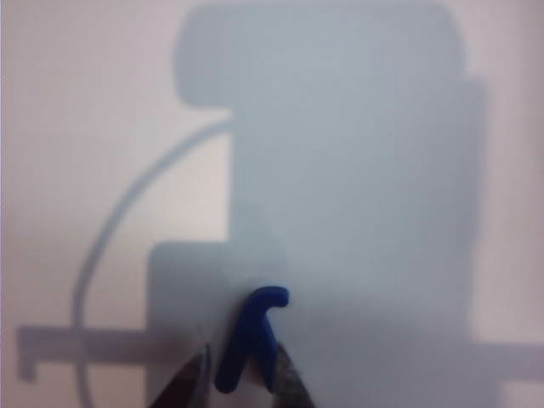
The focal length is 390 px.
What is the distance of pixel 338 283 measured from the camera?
12.1cm

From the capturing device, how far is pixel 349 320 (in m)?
0.12

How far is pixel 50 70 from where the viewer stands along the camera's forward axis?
12.0cm

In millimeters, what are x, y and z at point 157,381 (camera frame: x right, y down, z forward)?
(-39, 59, 127)

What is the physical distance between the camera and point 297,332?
123mm

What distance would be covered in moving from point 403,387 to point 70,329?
109 millimetres

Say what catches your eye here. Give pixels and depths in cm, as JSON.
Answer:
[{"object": "dark blue letter", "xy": [252, 336], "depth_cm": 12.1}]

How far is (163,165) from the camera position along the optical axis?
121 millimetres

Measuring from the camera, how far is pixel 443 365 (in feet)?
0.40

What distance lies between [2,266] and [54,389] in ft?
0.15

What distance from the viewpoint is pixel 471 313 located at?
0.391 feet

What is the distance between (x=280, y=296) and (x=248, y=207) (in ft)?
0.10

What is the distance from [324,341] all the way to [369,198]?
0.05m

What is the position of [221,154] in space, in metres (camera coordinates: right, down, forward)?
(-0.017, -0.015, 0.119)

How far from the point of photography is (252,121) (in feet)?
0.39
